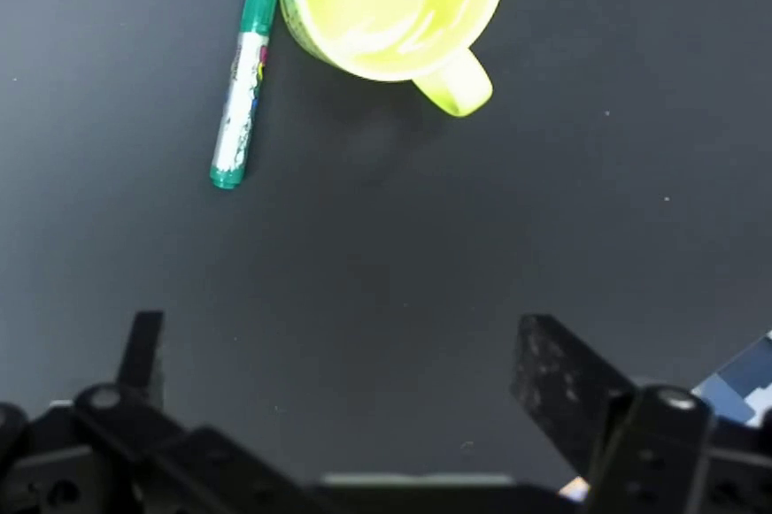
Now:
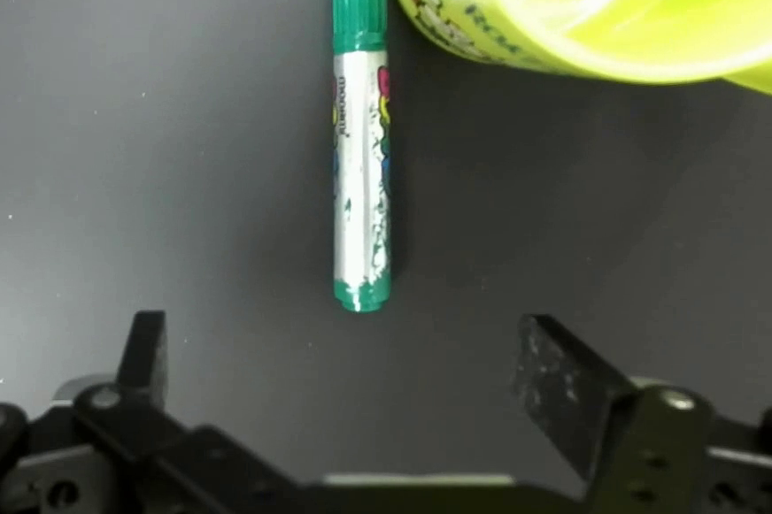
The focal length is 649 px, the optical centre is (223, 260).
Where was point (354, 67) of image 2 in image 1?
[248, 41]
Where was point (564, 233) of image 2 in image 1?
[346, 172]
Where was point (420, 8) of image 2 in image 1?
[287, 18]
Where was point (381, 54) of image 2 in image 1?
[265, 38]
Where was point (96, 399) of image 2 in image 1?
on the gripper
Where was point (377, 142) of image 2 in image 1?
[252, 88]
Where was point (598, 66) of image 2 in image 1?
[343, 63]
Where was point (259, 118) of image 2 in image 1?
[188, 58]
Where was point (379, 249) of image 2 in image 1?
[240, 151]
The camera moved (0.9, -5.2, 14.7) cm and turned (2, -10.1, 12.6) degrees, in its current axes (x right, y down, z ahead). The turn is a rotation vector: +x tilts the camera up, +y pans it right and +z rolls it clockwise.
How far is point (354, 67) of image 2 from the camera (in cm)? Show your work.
Same point in image 1: (248, 41)
Lens distortion: small
With the camera's turn undone = (248, 41) rotated by (-2, 10.1, -12.6) degrees = (316, 50)
Parallax in x = 316 - 354 = -38 px
Pixels from centre = 316 - 223 = 93 px
Depth = (focal length × move right - pixels from centre × move ahead) / parallax = (649 × 0.9 - 93 × 14.7) / (-38) = (584.1 - 1367.1) / (-38) = -783 / (-38) = 20.6 cm
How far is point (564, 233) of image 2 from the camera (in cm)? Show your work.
Same point in image 1: (346, 172)
Lens distortion: small
With the camera's turn undone = (346, 172) rotated by (-2, 10.1, -12.6) degrees = (447, 153)
Parallax in x = 447 - 564 = -117 px
Pixels from centre = 447 - 223 = 224 px
Depth = (focal length × move right - pixels from centre × move ahead) / parallax = (649 × 0.9 - 224 × 14.7) / (-117) = (584.1 - 3292.8) / (-117) = -2708.7 / (-117) = 23.2 cm
